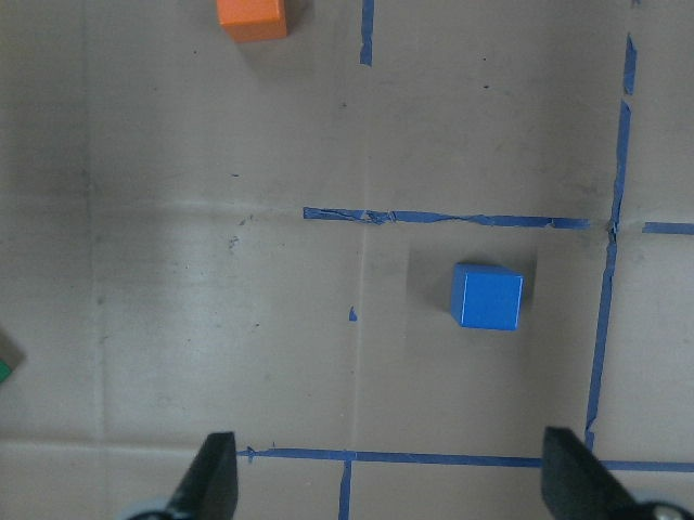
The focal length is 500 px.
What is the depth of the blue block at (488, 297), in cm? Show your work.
True size ≈ 6.1 cm
Edges: (451, 294), (519, 300)
Apparent size = √((519 - 451)² + (300 - 294)²) = 68 px
Distance = focal length · true size / apparent size = 500 · 6.1 / 68 = 44.9 cm
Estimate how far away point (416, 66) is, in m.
0.452
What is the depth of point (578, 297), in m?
0.480
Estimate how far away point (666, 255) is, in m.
0.474
